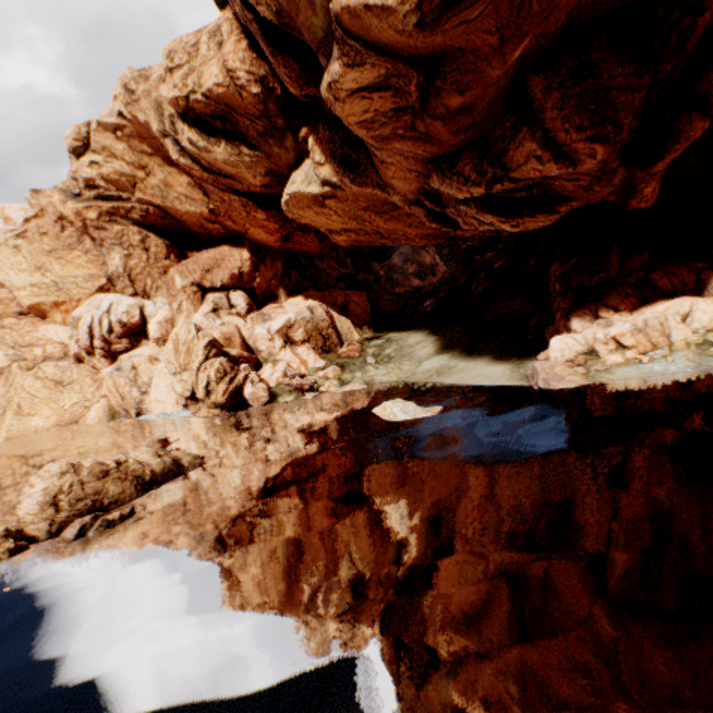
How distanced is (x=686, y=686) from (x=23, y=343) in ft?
228

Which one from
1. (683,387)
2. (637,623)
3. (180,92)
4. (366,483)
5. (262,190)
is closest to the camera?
(637,623)

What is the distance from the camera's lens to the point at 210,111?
40111 millimetres

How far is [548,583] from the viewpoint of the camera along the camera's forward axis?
10.8 metres

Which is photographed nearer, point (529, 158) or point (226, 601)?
point (226, 601)

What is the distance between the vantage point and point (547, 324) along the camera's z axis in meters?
38.2

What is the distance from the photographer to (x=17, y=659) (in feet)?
36.3

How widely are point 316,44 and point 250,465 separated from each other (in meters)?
21.4

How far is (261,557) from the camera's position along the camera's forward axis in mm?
14325

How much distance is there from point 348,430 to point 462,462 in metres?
9.73

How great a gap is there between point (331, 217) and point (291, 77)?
1333 cm

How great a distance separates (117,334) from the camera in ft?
180

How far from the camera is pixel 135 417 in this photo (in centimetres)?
4765

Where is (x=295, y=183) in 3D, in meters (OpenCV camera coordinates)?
(-5.23, -14.41, 42.18)

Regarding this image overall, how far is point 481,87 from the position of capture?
2524 centimetres

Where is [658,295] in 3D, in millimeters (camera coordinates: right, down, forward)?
(20851, -3980, 34408)

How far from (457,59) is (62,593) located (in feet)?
87.1

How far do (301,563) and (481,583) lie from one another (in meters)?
5.24

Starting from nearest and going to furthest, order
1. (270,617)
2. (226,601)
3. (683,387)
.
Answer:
(270,617) → (226,601) → (683,387)

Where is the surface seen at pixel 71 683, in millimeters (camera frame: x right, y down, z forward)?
(-6403, 7351, 9890)

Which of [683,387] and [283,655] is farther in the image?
[683,387]

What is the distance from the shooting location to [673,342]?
31426 mm

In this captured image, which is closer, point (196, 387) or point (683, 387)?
point (683, 387)
